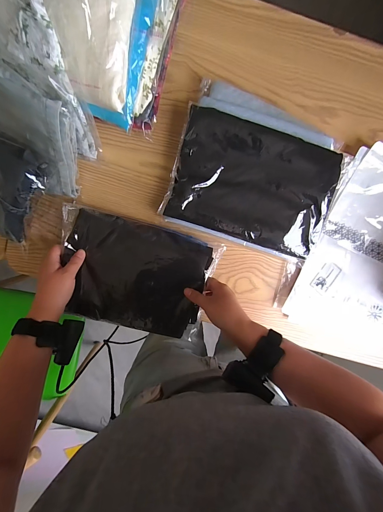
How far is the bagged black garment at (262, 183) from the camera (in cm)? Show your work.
Edge pixels: (176, 157), (329, 208)
Actual span ~ 27.6 cm
Span in pixels = sqrt((329 - 176)**2 + (208 - 157)**2) = 161 px
Focal length ~ 250 px
Distance from the camera = focal length * actual span / span in pixels = 250 * 27.6 / 161 = 42.9 cm
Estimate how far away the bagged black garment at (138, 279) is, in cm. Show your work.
Edge pixels: (62, 225), (215, 263)
Actual span ~ 28.0 cm
Span in pixels = sqrt((215 - 62)**2 + (263 - 225)**2) = 158 px
Distance from the camera = focal length * actual span / span in pixels = 250 * 28.0 / 158 = 44.3 cm
